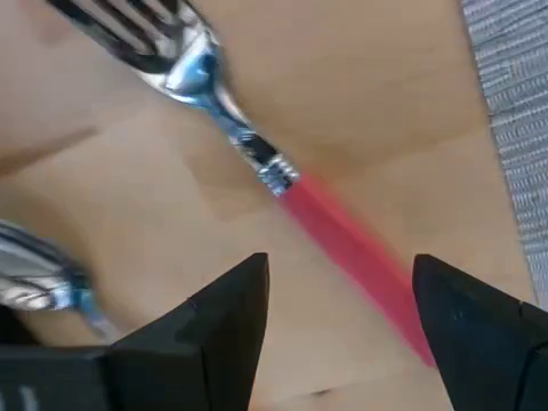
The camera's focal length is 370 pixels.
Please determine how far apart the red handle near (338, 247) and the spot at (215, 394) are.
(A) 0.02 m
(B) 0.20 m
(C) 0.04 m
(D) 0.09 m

(D)

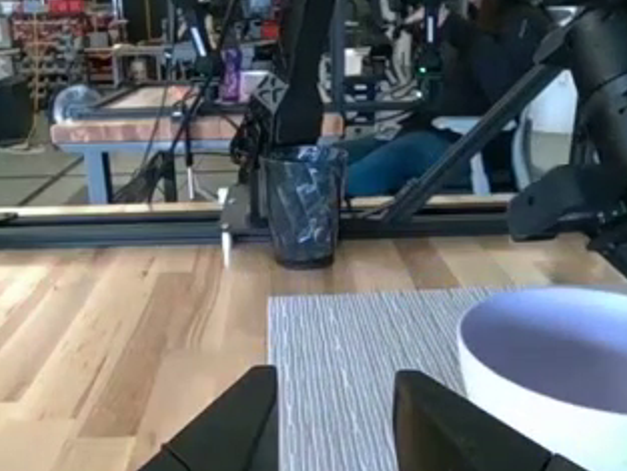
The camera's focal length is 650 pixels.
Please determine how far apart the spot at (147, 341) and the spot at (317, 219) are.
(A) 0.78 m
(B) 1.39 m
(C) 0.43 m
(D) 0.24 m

(D)

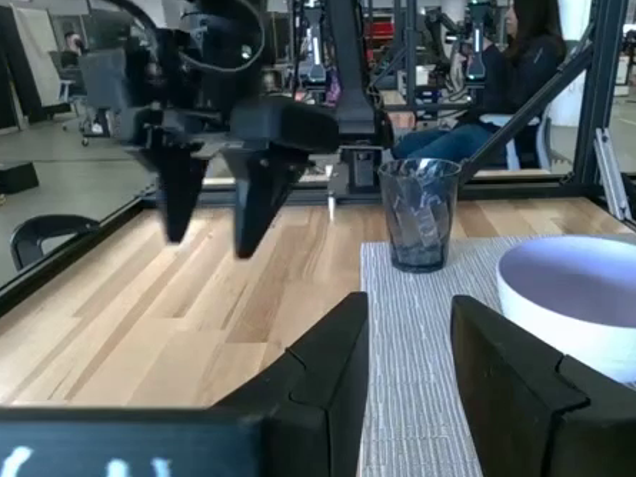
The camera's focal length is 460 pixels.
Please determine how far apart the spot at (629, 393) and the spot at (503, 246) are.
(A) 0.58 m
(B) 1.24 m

(A)

